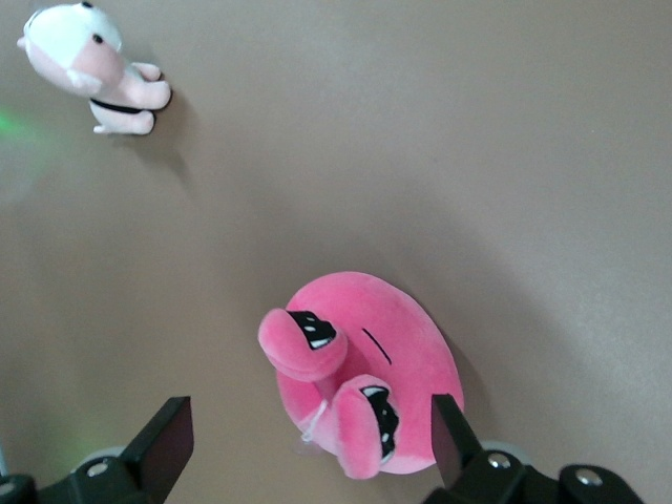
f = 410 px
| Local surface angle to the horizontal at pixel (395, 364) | 63 degrees |
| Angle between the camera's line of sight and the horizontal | 63 degrees |
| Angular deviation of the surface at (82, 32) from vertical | 39 degrees |
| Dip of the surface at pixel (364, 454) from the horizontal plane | 25 degrees |
